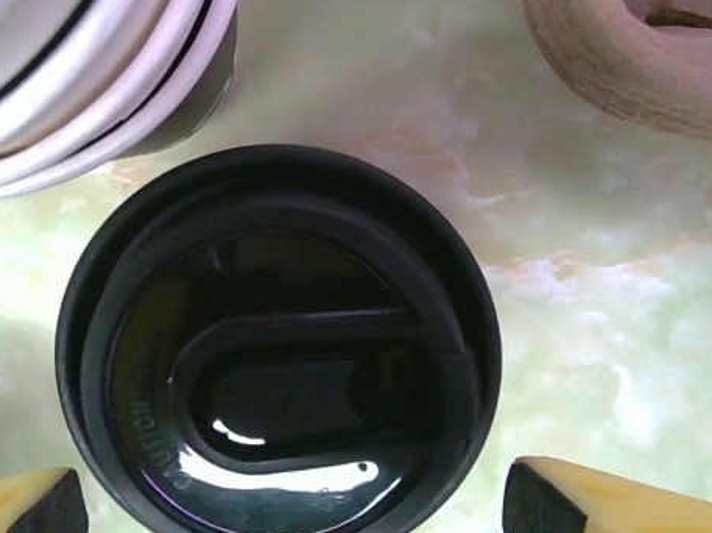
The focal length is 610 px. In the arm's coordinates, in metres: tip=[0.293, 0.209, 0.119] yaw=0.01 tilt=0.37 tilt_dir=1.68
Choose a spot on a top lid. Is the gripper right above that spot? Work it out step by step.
Top lid: pixel (279, 356)
Spot straight below the gripper: (299, 425)
Offset right in the image: about -0.004 m
Offset up in the image: about 0.015 m
Image right, in the arm's axes = (cos(yaw), sin(yaw)) = (cos(0.01), sin(0.01)) = (1.000, 0.010)
Image up, in the arm's axes = (-sin(yaw), cos(yaw)) = (-0.010, 1.000)
Move = offset right * image right + offset up * image up = -0.004 * (1.000, 0.010) + 0.015 * (-0.010, 1.000) = (-0.004, 0.015) m
Goal = tip + move = (0.293, 0.209) + (-0.004, 0.015) = (0.289, 0.224) m
Distance to move = sqrt((-0.004)^2 + 0.015^2) = 0.016 m
Lined up (within 0.02 m)? 0.016 < 0.02, so yes
